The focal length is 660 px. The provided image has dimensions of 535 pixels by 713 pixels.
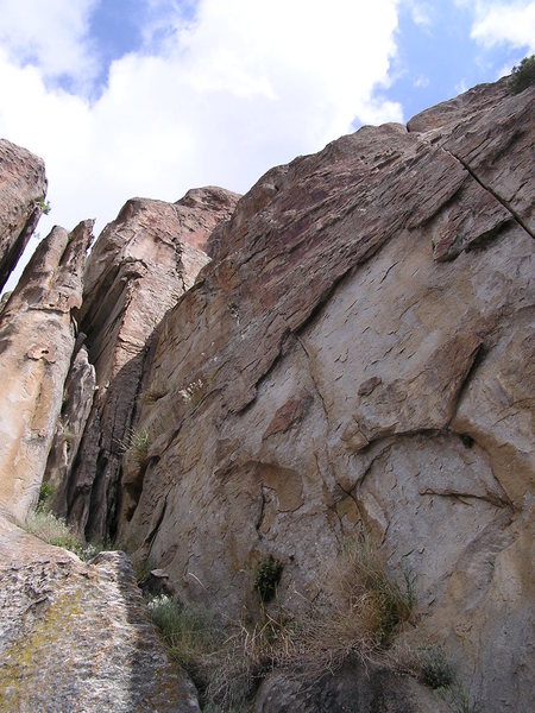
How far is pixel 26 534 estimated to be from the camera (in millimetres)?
8242

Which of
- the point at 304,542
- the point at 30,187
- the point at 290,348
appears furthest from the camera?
the point at 30,187

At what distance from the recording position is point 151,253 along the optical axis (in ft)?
57.1

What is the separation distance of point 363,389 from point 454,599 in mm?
2531

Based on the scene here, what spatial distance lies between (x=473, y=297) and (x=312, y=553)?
10.1ft

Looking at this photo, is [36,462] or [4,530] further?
[36,462]

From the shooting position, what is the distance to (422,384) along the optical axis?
652 cm

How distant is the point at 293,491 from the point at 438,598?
250 cm

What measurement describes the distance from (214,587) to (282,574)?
1141mm

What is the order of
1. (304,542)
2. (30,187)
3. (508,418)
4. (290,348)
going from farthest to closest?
(30,187) → (290,348) → (304,542) → (508,418)

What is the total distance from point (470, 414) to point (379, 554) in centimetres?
152

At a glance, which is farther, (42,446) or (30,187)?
(30,187)

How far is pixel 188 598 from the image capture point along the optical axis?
26.0 ft

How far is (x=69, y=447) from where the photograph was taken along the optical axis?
40.1 ft

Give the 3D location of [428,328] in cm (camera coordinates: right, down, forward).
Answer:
(168, -29, 692)

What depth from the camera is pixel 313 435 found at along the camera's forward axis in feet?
25.0

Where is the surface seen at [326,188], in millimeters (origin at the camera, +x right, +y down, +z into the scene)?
(1107, -3166, 12500)

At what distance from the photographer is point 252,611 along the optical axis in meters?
7.19

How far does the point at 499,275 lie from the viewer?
6438mm

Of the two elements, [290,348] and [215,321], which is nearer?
[290,348]

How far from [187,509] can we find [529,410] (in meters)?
5.14

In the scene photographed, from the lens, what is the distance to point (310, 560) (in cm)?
688

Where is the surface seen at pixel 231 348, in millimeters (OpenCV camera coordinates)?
(-591, -126, 10820)
